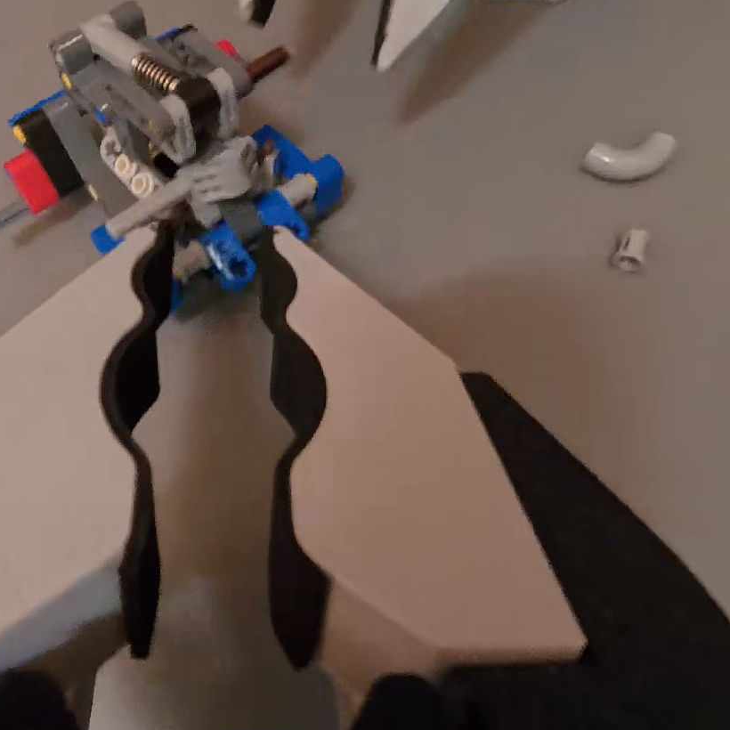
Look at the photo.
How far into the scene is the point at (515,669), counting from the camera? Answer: About 6.9 cm
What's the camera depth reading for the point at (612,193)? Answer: About 19.5 cm
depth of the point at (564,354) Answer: About 18.1 cm
